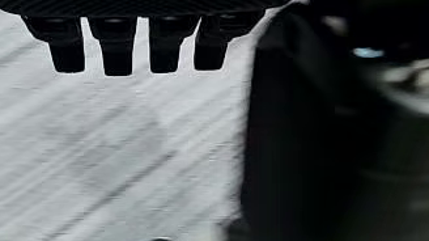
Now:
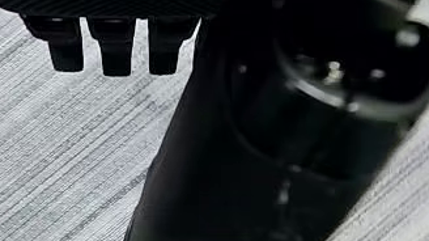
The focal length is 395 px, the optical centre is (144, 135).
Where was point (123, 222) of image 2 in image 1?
out of view
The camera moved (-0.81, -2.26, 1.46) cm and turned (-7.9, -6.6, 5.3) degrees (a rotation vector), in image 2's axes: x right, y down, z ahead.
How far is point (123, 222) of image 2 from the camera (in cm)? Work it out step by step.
Same point in image 1: out of view, so can't triangulate
Depth by eye ≈ 61.1 cm
